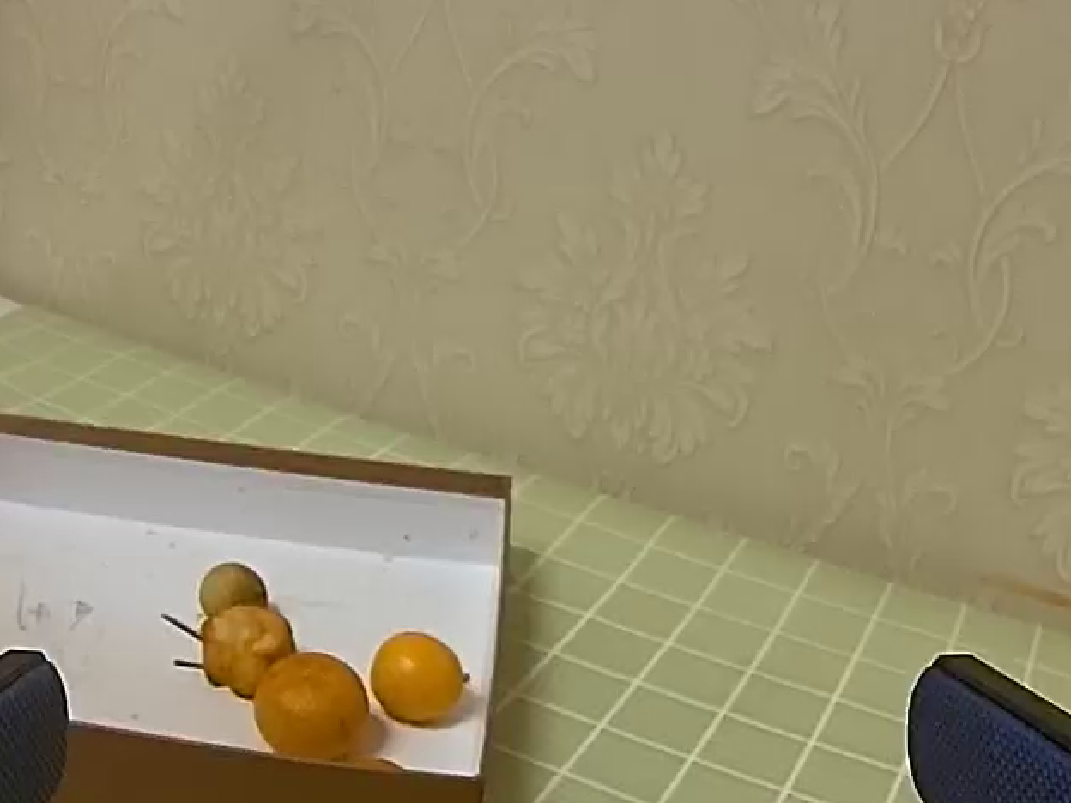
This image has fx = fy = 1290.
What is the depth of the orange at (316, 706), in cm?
44.1
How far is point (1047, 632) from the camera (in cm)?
55.8
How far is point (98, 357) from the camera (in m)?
0.750
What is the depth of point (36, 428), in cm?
57.4
